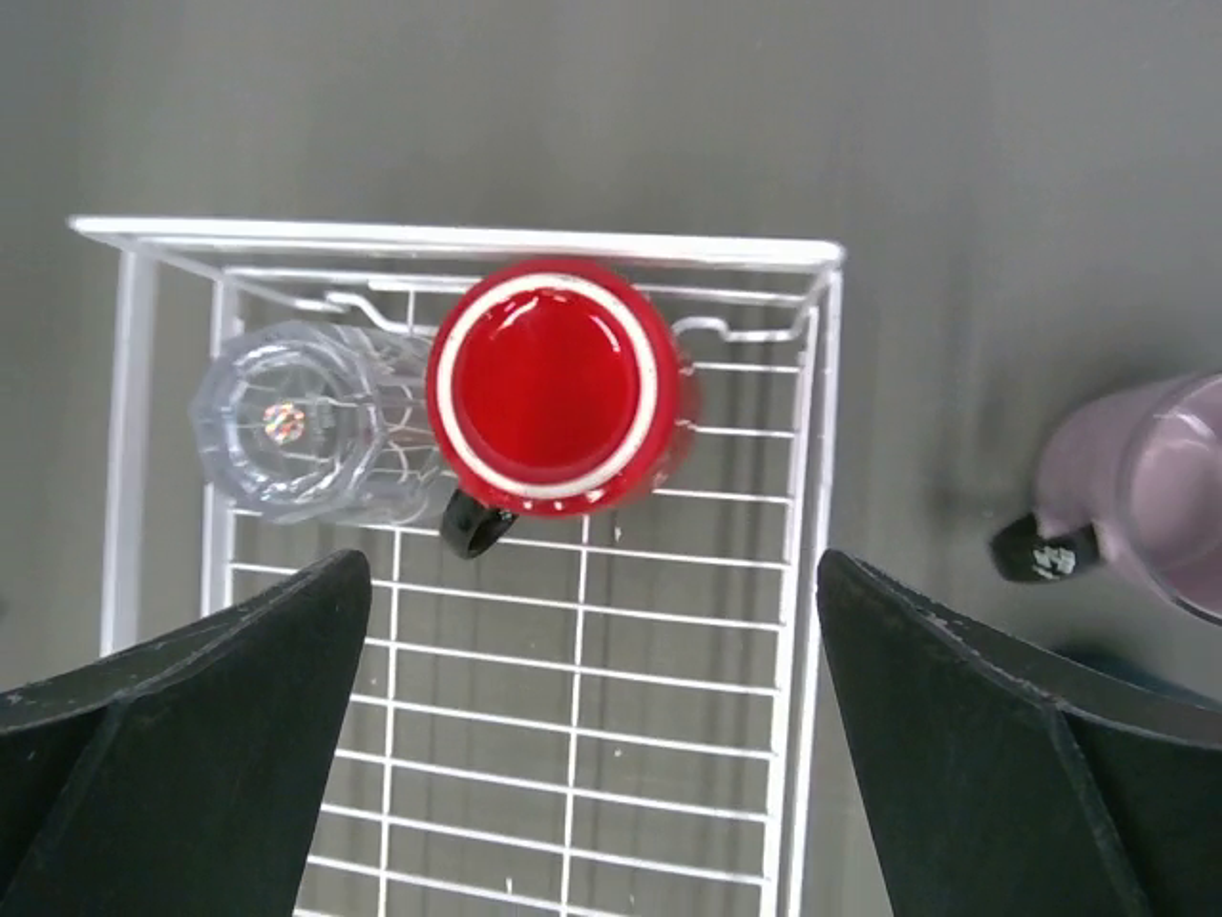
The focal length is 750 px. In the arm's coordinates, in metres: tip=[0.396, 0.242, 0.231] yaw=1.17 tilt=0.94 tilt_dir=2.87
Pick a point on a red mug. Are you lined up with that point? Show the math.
Red mug: at (562, 386)
Going straight down, the gripper lands at: (675, 529)
Gap right in the picture: about -0.025 m
Gap up in the picture: about 0.048 m
Picture right, in the arm's axes = (cos(yaw), sin(yaw)) = (cos(1.17), sin(1.17)) = (0.390, 0.921)
Picture up, in the arm's axes = (-sin(yaw), cos(yaw)) = (-0.921, 0.390)
Move = gap right * picture right + gap up * picture up = -0.025 * (0.390, 0.921) + 0.048 * (-0.921, 0.390) = (-0.054, -0.004) m
Target = tip + move = (0.396, 0.242) + (-0.054, -0.004) = (0.342, 0.238) m
Distance to move = sqrt((-0.054)^2 + (-0.004)^2) = 0.054 m
Lined up (within 0.02 m)? 0.054 >= 0.02, so no
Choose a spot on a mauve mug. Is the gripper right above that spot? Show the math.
Mauve mug: at (1131, 469)
Going straight down, the gripper lands at: (675, 529)
Gap right in the picture: about 0.159 m
Gap up in the picture: about 0.024 m
Picture right, in the arm's axes = (cos(yaw), sin(yaw)) = (cos(1.17), sin(1.17)) = (0.390, 0.921)
Picture up, in the arm's axes = (-sin(yaw), cos(yaw)) = (-0.921, 0.390)
Move = gap right * picture right + gap up * picture up = 0.159 * (0.390, 0.921) + 0.024 * (-0.921, 0.390) = (0.040, 0.156) m
Target = tip + move = (0.396, 0.242) + (0.040, 0.156) = (0.436, 0.398) m
Distance to move = sqrt(0.040^2 + 0.156^2) = 0.161 m
Lined up (within 0.02 m)? 0.161 >= 0.02, so no
